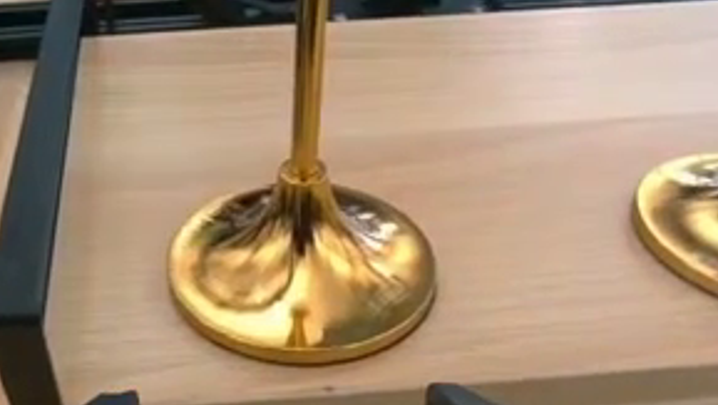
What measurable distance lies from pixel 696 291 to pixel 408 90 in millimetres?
123

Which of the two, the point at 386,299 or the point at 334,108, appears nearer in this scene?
the point at 386,299

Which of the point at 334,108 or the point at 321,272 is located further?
the point at 334,108

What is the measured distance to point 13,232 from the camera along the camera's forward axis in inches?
6.31

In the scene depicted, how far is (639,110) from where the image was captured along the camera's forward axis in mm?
293

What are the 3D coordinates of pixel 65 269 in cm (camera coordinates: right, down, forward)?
(-7.8, 1.8, 20.5)

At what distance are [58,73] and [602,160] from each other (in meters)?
0.167

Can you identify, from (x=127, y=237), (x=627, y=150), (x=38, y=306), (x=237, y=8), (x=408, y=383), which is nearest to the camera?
(x=38, y=306)

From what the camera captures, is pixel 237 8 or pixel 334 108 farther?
pixel 237 8

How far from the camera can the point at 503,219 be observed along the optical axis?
236 mm

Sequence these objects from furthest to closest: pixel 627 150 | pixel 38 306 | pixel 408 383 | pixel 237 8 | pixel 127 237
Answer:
pixel 237 8 → pixel 627 150 → pixel 127 237 → pixel 408 383 → pixel 38 306

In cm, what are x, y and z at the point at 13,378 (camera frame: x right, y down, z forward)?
(-6.7, 3.4, 14.5)

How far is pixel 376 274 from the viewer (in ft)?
0.649

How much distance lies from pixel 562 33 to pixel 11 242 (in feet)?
0.819

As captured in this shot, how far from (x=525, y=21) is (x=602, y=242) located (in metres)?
0.147

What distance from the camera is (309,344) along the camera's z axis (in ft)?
0.605

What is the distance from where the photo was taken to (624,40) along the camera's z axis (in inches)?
13.41

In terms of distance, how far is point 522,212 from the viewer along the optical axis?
240 mm

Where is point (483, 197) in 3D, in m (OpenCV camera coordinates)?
(0.035, -0.001, 0.245)

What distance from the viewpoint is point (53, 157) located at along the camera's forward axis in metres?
0.187

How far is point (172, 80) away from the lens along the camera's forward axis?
11.66 inches

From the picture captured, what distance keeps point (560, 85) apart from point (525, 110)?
0.024m

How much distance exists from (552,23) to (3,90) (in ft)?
1.339
